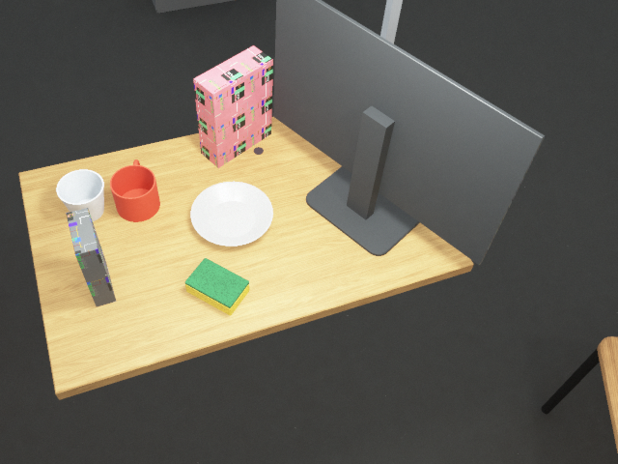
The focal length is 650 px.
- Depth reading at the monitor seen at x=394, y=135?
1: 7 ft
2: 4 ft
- 2: 4 ft
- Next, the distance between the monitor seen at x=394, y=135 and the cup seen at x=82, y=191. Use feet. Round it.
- 2 ft.
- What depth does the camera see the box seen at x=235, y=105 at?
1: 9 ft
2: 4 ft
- 2: 4 ft
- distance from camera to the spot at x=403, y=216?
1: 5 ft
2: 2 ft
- 1: 5 ft
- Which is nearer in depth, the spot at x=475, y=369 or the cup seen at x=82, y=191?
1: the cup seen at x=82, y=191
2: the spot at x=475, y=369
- 1: the cup seen at x=82, y=191
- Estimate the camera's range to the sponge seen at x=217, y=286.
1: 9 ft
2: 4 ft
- 2: 4 ft
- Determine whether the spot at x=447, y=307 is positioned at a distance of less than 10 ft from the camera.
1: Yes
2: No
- 1: Yes
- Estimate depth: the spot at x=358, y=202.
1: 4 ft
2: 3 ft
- 1: 4 ft
